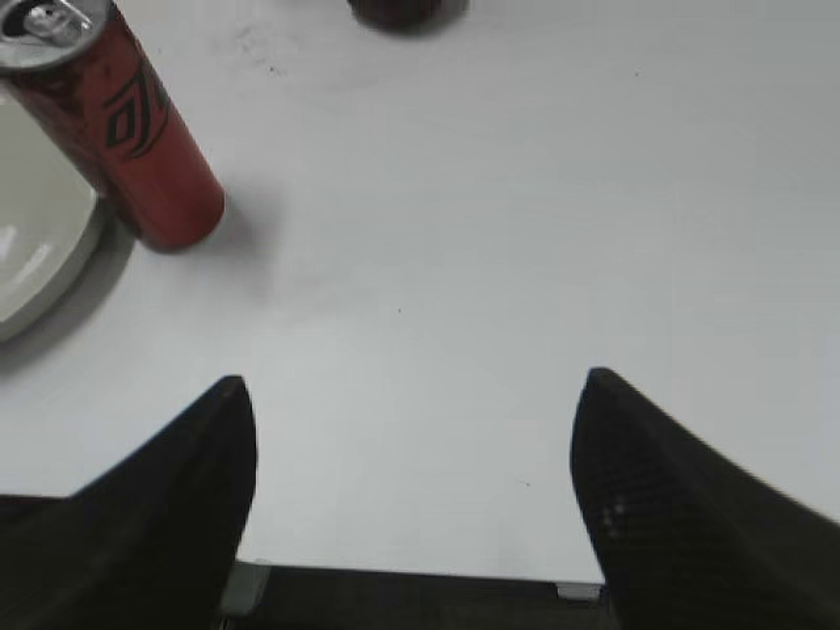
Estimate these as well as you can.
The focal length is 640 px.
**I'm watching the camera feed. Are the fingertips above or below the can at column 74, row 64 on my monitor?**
Below

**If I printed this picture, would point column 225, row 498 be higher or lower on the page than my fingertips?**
Lower

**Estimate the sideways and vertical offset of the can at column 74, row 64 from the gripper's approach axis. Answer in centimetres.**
13.1 centimetres to the left, 4.9 centimetres up

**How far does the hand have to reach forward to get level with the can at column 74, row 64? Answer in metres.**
Approx. 0.172 metres

